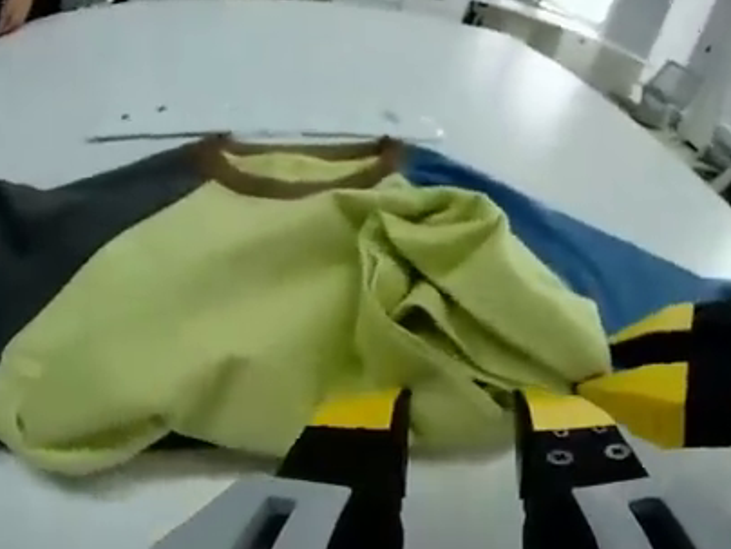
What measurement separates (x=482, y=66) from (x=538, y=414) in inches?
21.58

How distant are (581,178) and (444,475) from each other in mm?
295

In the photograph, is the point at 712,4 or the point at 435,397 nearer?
the point at 435,397

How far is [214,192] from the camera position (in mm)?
207

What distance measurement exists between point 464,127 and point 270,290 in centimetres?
24.9

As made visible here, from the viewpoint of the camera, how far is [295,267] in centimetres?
17.8

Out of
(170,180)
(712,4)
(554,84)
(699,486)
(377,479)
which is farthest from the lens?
(712,4)

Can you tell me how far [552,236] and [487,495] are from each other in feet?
0.568

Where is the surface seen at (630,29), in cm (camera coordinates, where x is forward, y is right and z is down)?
(247.0, 244.0, -235.7)

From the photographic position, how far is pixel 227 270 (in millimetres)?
170

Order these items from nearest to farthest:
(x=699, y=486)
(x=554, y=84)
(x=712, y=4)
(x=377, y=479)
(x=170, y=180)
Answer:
(x=377, y=479) → (x=699, y=486) → (x=170, y=180) → (x=554, y=84) → (x=712, y=4)

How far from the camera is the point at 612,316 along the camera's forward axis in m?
0.184

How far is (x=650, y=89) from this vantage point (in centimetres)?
207.0

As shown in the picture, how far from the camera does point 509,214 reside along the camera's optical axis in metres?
0.236

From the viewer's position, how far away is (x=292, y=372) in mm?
143

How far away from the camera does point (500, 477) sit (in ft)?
0.411

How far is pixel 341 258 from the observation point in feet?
0.605

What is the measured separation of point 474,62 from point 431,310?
1.642 ft

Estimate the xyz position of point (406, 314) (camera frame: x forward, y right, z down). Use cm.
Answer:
(16.1, 1.7, 1.7)

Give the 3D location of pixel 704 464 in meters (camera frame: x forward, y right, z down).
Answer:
(0.122, 0.163, 0.109)

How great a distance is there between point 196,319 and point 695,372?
0.190m

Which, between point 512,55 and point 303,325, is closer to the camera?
point 303,325

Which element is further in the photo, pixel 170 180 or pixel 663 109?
pixel 663 109
